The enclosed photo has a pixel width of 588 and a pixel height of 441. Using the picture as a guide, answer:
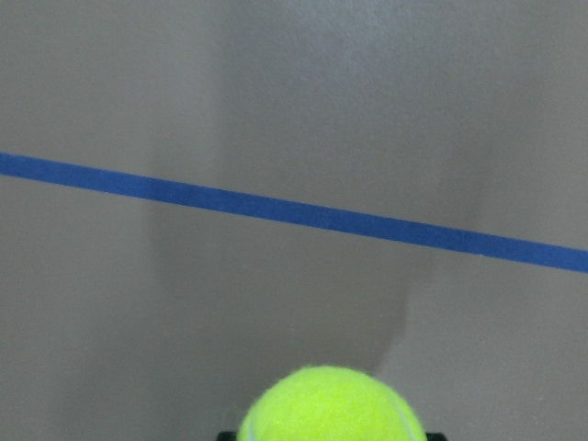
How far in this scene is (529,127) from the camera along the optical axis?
8.08 inches

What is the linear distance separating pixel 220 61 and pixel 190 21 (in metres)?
0.024

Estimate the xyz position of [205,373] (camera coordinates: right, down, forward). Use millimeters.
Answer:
(-45, 79, 217)

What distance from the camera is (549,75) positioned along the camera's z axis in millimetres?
203

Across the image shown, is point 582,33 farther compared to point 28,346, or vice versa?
point 28,346

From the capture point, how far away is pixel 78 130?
216mm

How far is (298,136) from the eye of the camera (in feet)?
0.702

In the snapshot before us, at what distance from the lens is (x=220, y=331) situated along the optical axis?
21.6 centimetres

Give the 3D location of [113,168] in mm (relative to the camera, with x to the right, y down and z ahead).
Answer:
(-92, -26, 216)

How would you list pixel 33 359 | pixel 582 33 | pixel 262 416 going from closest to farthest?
pixel 262 416 → pixel 582 33 → pixel 33 359

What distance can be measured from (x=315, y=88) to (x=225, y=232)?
8.6 cm

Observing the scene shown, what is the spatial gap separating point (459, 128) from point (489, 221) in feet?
0.159

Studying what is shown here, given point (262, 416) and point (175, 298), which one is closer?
point (262, 416)

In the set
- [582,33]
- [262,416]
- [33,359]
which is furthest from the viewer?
[33,359]

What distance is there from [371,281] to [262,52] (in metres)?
0.127

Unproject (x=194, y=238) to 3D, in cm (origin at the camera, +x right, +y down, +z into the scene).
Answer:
(-5.1, 1.0, 21.6)

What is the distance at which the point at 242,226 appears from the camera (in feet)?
0.708

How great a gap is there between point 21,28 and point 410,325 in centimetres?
24.9

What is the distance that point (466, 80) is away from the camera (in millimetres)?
207

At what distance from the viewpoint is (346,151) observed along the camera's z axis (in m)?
0.214

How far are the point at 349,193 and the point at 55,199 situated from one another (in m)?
0.151

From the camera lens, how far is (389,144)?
0.213 meters
